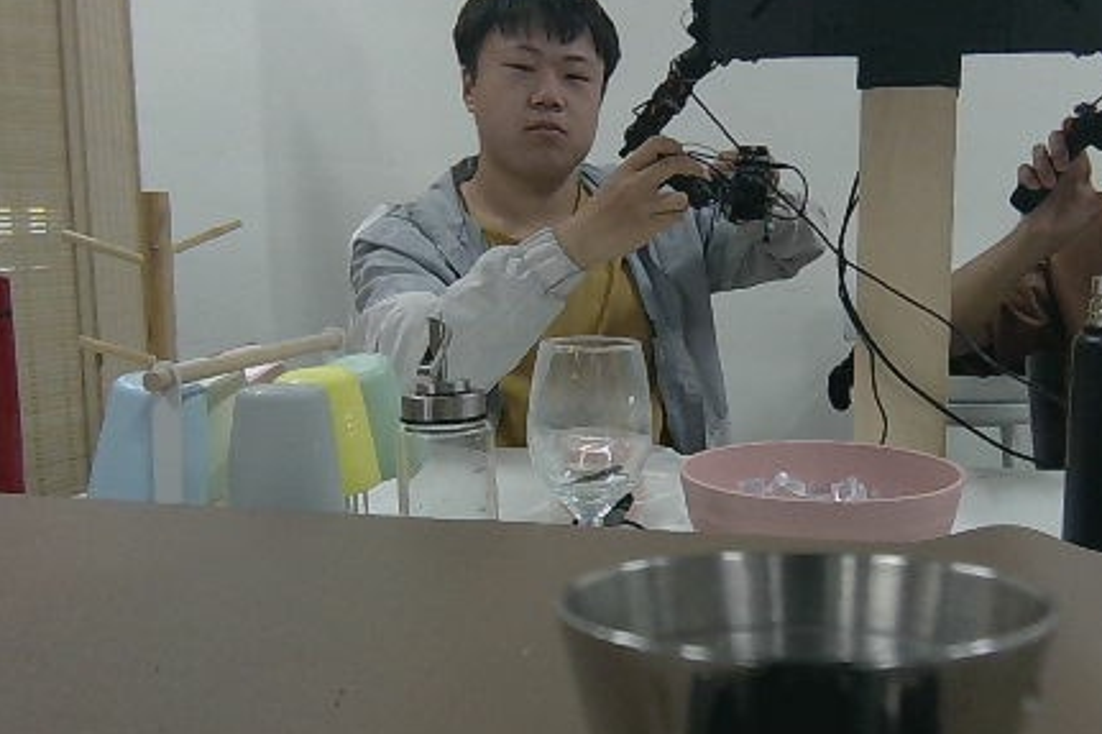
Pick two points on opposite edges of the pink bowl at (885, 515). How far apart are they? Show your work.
Real size ≈ 17.8 cm
Edge pixels: (683, 483), (958, 497)
Size in the image = sqrt((958 - 683)^2 + (497 - 483)^2) = 275 px
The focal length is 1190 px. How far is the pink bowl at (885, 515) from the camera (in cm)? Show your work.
Distance from the camera = focal length * real size / size in the image = 1190 * 17.8 / 275 = 77.0 cm
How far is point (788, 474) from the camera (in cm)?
89.8
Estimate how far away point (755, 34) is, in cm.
118.3
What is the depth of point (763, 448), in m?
0.91
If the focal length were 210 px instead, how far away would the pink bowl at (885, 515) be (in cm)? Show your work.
Distance from the camera = focal length * real size / size in the image = 210 * 17.8 / 275 = 13.6 cm
